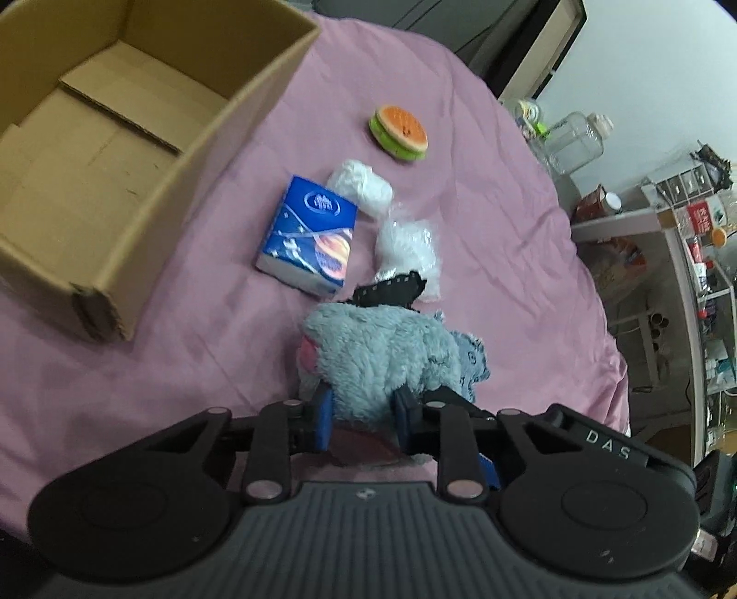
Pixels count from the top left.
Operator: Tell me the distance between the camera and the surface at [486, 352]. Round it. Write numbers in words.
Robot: twenty-nine centimetres
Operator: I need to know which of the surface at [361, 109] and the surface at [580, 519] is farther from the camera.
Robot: the surface at [361, 109]
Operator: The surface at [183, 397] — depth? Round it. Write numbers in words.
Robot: fifteen centimetres
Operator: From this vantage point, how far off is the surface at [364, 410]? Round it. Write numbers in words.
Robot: thirteen centimetres
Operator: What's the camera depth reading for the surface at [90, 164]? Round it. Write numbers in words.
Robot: fourteen centimetres
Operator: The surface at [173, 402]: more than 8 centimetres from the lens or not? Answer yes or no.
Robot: yes
